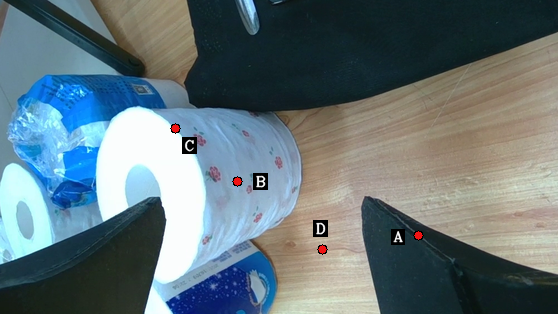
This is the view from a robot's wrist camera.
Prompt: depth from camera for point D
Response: approximately 290 millimetres

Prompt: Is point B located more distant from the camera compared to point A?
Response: yes

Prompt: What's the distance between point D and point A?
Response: approximately 199 millimetres

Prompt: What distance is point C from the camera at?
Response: approximately 203 millimetres

